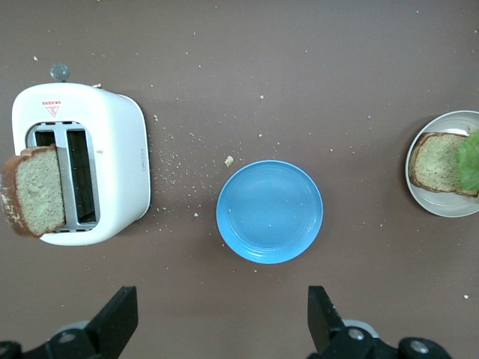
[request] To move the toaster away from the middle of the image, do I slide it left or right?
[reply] Left
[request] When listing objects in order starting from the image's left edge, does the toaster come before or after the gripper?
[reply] Before
